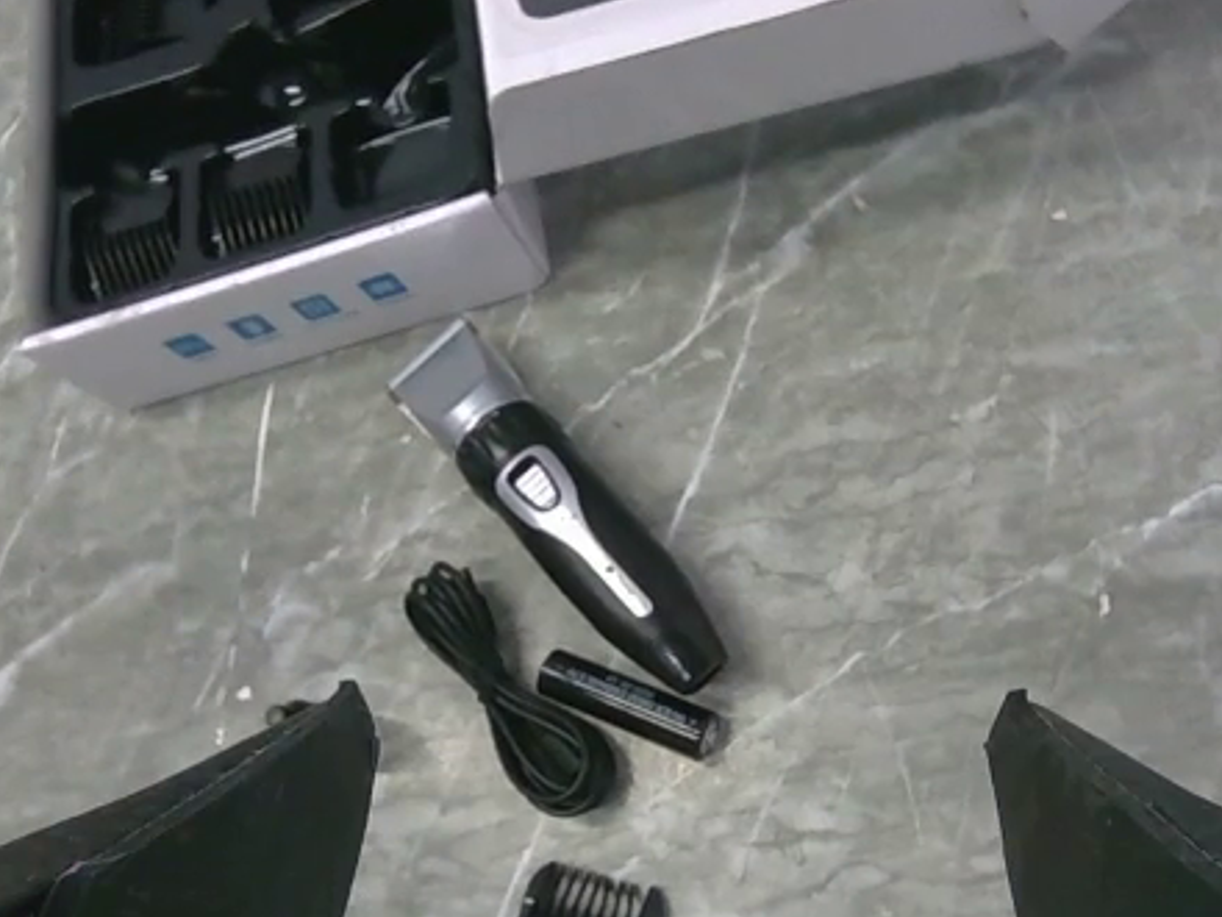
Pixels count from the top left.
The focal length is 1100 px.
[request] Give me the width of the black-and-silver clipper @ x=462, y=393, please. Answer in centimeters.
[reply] Roughly 3 centimeters.
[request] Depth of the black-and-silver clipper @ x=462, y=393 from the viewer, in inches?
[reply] Roughly 16 inches.
